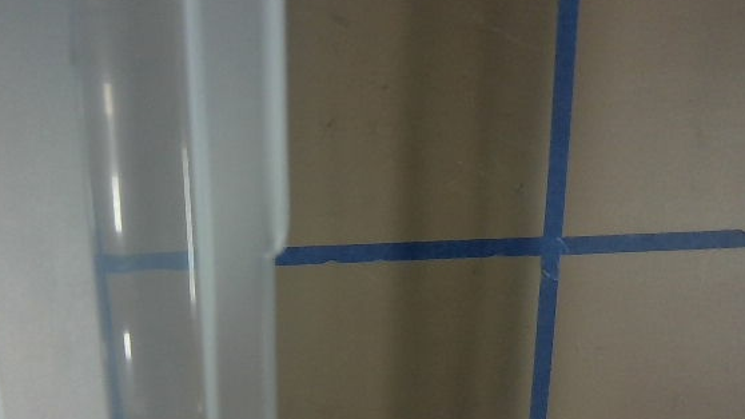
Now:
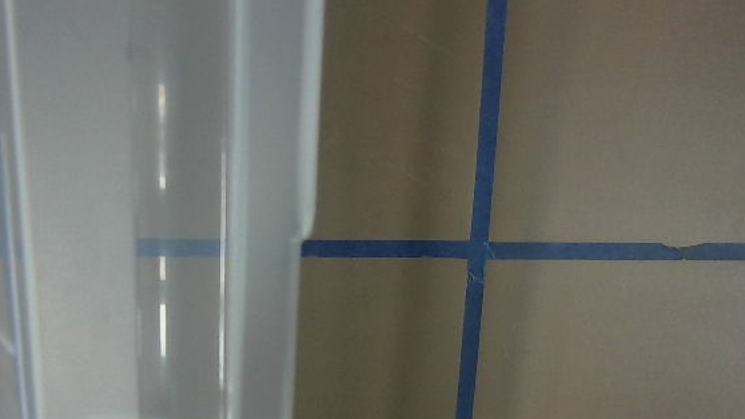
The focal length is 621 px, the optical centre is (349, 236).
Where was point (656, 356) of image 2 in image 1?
[735, 347]
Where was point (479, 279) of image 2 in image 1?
[553, 276]
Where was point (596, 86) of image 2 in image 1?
[673, 69]
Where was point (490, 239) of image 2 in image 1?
[564, 234]
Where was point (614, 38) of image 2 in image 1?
[693, 17]
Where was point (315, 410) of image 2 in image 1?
[385, 417]
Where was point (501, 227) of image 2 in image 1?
[575, 221]
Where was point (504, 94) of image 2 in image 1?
[577, 82]
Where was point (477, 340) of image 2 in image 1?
[551, 339]
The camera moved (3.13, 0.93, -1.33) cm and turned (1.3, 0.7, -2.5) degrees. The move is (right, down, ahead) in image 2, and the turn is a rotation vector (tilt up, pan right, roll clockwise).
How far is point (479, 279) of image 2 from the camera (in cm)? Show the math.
Same point in image 1: (553, 276)
Lens distortion: small
Without the rotation = (553, 276) rotated by (-1.3, -0.7, 2.5) degrees = (543, 299)
Disparity in x = 543 - 479 = 64 px
Pixels from centre = 543 - 349 = 194 px
Depth = (focal length · move right - pixels from centre · move ahead) / disparity = (621 · 3.13 - 194 · (-1.33)) / 64 = (1943.73 - (-258.02)) / 64 = 2201.75 / 64 = 34.4 cm
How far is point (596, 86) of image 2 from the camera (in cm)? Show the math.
Same point in image 1: (673, 69)
Lens distortion: small
Without the rotation = (673, 69) rotated by (-1.3, -0.7, 2.5) degrees = (668, 99)
Disparity in x = 668 - 596 = 72 px
Pixels from centre = 668 - 349 = 319 px
Depth = (focal length · move right - pixels from centre · move ahead) / disparity = (621 · 3.13 - 319 · (-1.33)) / 72 = (1943.73 - (-424.27)) / 72 = 2368 / 72 = 32.9 cm
